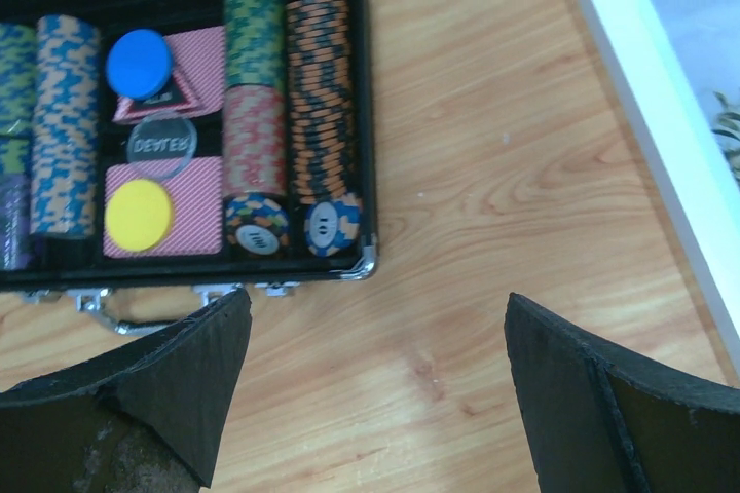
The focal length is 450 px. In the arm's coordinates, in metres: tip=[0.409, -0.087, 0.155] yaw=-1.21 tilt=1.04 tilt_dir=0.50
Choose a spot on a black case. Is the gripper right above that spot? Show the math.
Black case: at (71, 267)
Spot straight below the gripper: (425, 307)
Offset right in the image ≈ -0.240 m
Offset up in the image ≈ 0.024 m
Image right, in the arm's axes = (cos(yaw), sin(yaw)) = (cos(-1.21), sin(-1.21)) = (0.353, -0.936)
Image up, in the arm's axes = (-sin(yaw), cos(yaw)) = (0.936, 0.353)
Move = offset right · image right + offset up · image up = -0.240 · (0.353, -0.936) + 0.024 · (0.936, 0.353) = (-0.062, 0.233) m
Goal = tip + move = (0.409, -0.087) + (-0.062, 0.233) = (0.347, 0.146) m
Distance to move = √((-0.062)² + 0.233²) = 0.241 m
Lined up (within 0.02 m)? 0.241 ≥ 0.02, so no
